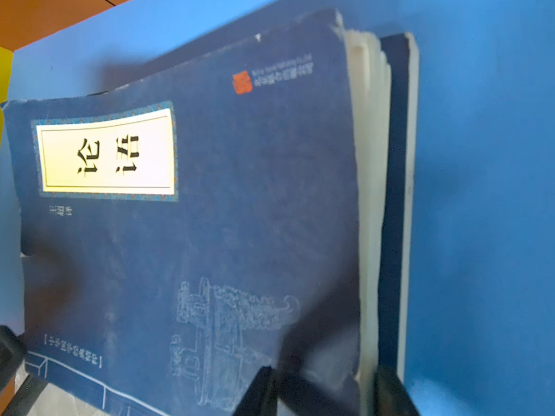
Input: Tell me how the hand must move, in its own frame, to be at the yellow label. Use cm.
Output: Left 9.0 cm / up 4.0 cm / forward 7.1 cm.
